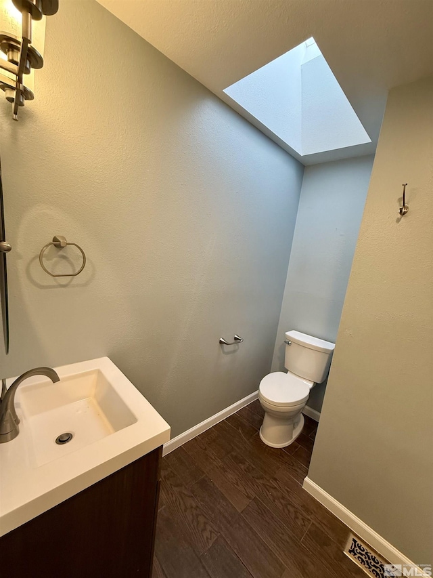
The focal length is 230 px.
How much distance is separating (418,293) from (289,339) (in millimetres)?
1156

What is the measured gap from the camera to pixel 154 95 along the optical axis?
115 centimetres

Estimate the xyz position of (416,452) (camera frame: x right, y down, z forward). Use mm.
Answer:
(967, 789, 1133)

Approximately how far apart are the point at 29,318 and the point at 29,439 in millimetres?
456

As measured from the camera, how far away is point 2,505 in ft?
1.72

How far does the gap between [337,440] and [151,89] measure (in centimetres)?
216

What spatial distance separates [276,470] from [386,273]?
1501 millimetres

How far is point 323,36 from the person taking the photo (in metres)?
0.96

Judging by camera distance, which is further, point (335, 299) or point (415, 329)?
point (335, 299)

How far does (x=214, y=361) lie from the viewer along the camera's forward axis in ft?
6.01

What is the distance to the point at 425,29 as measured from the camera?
872mm

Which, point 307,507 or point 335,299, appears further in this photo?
point 335,299

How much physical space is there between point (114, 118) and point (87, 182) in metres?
0.32

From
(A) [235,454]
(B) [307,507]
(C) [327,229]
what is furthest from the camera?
(C) [327,229]

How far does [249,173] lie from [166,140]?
67 cm

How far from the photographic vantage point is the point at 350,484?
137 cm

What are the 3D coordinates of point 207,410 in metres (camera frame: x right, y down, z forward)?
(-0.07, 0.99, 1.91)

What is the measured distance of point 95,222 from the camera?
108 centimetres

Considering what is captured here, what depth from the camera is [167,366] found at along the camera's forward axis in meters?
1.53

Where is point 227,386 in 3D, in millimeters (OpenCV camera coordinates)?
(97, 848, 2039)

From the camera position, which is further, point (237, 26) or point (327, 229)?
point (327, 229)

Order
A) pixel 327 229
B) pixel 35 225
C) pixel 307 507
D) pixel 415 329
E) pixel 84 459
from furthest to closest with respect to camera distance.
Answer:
pixel 327 229, pixel 307 507, pixel 415 329, pixel 35 225, pixel 84 459

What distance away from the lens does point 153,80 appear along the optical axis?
114 cm
